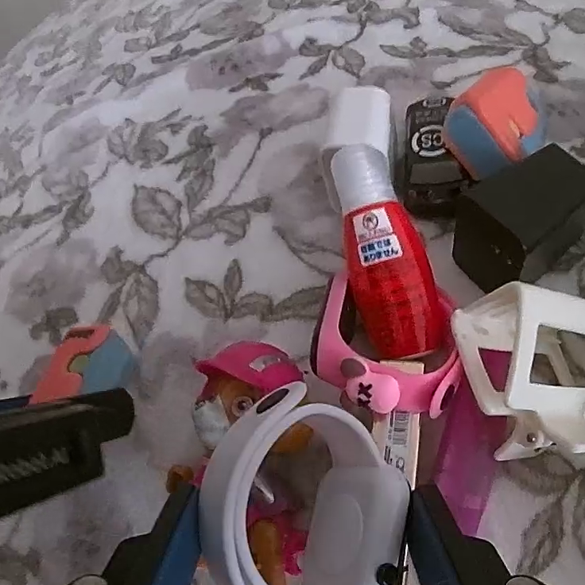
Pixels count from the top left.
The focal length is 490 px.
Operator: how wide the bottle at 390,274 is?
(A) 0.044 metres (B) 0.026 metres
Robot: B
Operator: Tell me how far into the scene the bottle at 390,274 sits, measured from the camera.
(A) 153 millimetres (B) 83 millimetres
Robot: A
